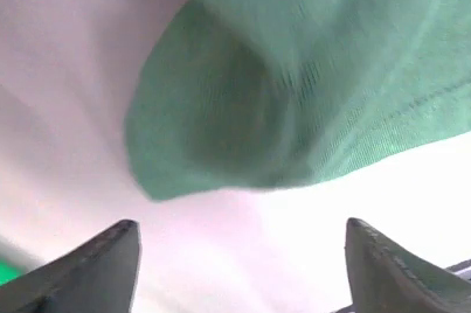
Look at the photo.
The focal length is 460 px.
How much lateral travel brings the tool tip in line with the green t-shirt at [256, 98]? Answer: right: 0.005m
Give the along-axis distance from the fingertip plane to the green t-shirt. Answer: 0.035m
